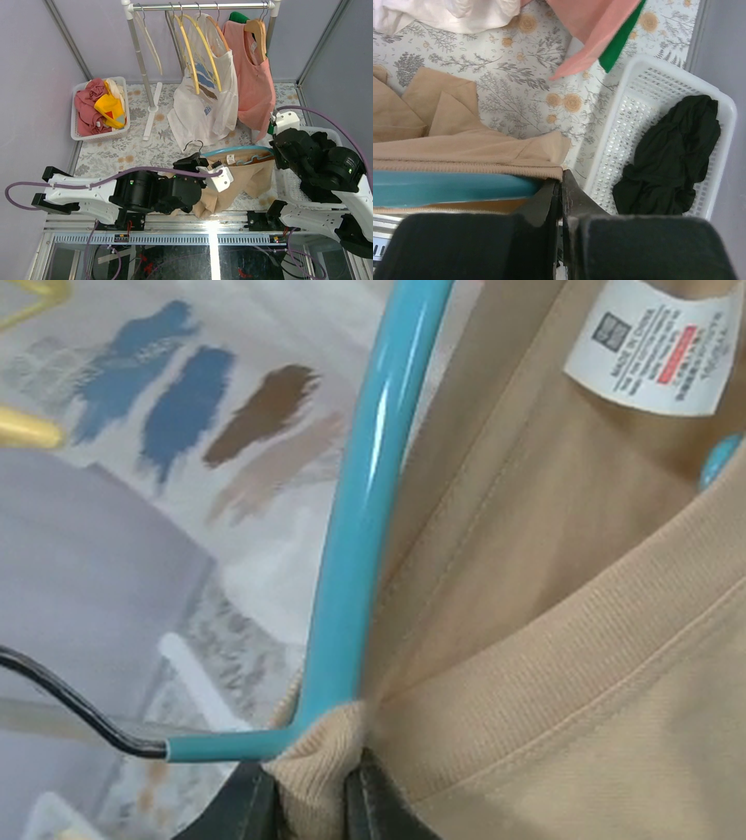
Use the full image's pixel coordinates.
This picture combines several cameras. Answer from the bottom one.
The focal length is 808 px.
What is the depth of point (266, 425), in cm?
60.5
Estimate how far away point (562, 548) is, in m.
0.192
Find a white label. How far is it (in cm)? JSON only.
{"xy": [655, 337], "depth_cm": 19.5}
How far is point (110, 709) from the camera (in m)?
0.916
